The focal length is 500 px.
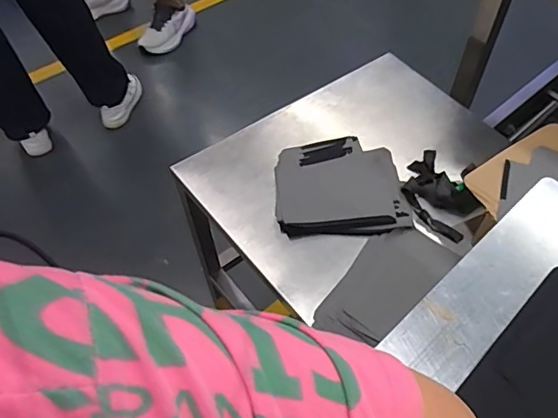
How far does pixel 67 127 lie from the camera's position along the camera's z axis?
164.4 cm

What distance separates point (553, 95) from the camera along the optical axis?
1.407 metres

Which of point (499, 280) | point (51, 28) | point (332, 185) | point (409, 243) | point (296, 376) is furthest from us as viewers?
point (51, 28)

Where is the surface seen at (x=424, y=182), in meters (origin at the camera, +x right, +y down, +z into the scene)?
(0.232, -0.042, 0.775)

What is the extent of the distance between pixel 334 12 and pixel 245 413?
2.252 meters

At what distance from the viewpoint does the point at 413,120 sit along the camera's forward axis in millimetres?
892

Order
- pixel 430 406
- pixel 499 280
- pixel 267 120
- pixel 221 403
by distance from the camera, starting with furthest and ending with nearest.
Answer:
pixel 267 120, pixel 499 280, pixel 430 406, pixel 221 403

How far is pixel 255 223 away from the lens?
0.771 m

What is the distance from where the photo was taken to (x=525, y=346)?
36.5cm

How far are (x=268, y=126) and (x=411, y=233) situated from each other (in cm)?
31.4

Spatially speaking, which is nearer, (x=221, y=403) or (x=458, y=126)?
(x=221, y=403)

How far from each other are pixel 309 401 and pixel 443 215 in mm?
593

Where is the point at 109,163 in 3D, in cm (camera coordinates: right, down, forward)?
(-54.8, -14.9, 174.2)

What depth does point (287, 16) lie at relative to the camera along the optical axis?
221.4cm

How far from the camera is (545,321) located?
1.227 feet

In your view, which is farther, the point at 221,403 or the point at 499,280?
the point at 499,280

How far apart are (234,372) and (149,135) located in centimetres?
166.0

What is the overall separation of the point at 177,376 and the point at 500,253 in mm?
327

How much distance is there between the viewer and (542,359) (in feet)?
1.180

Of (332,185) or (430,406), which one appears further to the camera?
(332,185)

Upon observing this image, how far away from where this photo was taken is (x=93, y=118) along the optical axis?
1669mm

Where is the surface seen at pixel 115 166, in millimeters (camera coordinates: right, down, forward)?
(-532, -141, 1751)

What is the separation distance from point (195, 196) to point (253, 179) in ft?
0.310
